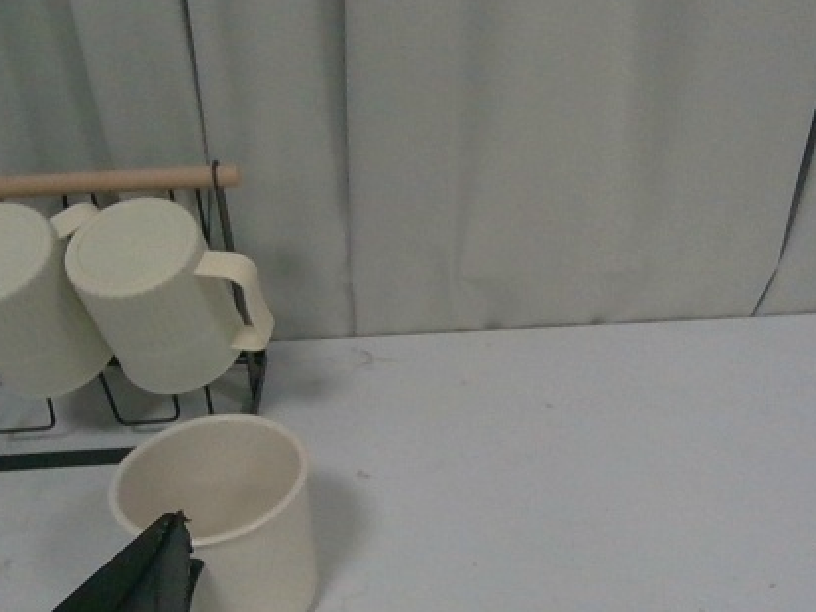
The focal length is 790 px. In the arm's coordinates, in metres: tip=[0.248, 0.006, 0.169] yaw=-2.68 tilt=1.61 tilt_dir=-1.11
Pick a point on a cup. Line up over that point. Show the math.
Cup: at (228, 470)
Where the gripper would land: below the picture
Error right in the picture ≈ -0.119 m
Error up in the picture ≈ 0.273 m
Picture right, in the arm's axes = (cos(yaw), sin(yaw)) = (cos(-2.68), sin(-2.68)) = (-0.895, -0.445)
Picture up, in the arm's axes = (-sin(yaw), cos(yaw)) = (0.445, -0.895)
Move = error right × picture right + error up × picture up = -0.119 × (-0.895, -0.445) + 0.273 × (0.445, -0.895) = (0.228, -0.191) m
Target = tip + move = (0.248, 0.006) + (0.228, -0.191) = (0.476, -0.185) m
Length of the move = √(0.228² + (-0.191)²) = 0.297 m
Already lined up (within 0.02 m)? 0.297 ≥ 0.02, so no
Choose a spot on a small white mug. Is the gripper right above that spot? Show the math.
Small white mug: at (145, 272)
Where the gripper would land: below the picture
Error right in the picture ≈ -0.158 m
Error up in the picture ≈ 0.311 m
Picture right, in the arm's axes = (cos(yaw), sin(yaw)) = (cos(-2.68), sin(-2.68)) = (-0.895, -0.445)
Picture up, in the arm's axes = (-sin(yaw), cos(yaw)) = (0.445, -0.895)
Move = error right × picture right + error up × picture up = -0.158 × (-0.895, -0.445) + 0.311 × (0.445, -0.895) = (0.280, -0.208) m
Target = tip + move = (0.248, 0.006) + (0.280, -0.208) = (0.528, -0.202) m
Length of the move = √(0.280² + (-0.208)²) = 0.349 m
Lined up (within 0.02 m)? 0.349 ≥ 0.02, so no
